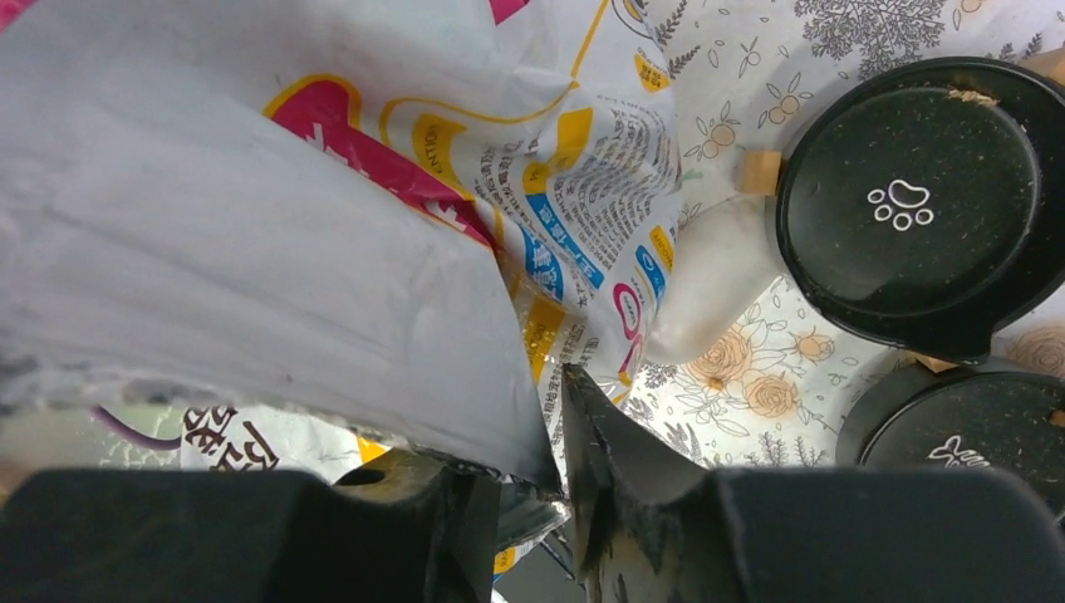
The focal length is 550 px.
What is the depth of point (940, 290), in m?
0.274
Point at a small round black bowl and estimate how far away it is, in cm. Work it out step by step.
Position in the image: (918, 225)
Endpoints: (919, 63), (919, 352)
Span in pixels = 352 - 63 = 289 px
True span: about 13.3 cm
Distance from the camera = focal length * true span / span in pixels = 550 * 13.3 / 289 = 25.3 cm
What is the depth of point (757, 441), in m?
0.338
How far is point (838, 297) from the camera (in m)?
0.288
